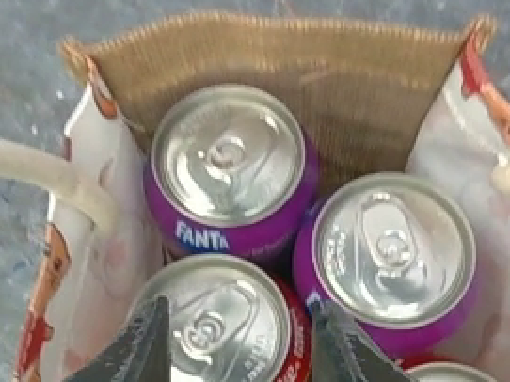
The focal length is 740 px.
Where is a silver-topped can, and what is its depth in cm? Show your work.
Position in the image: (234, 162)
Edge pixels: (225, 253), (239, 84)
Apparent size = √((239 − 225)² + (253 − 84)²) = 170 px
Actual size ≈ 6.0 cm
Distance from the camera = focal length × actual size / apparent size = 740 × 6.0 / 170 = 26.1 cm
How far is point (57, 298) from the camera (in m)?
0.219
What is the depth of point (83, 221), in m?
0.231
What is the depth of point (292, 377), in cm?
23.4
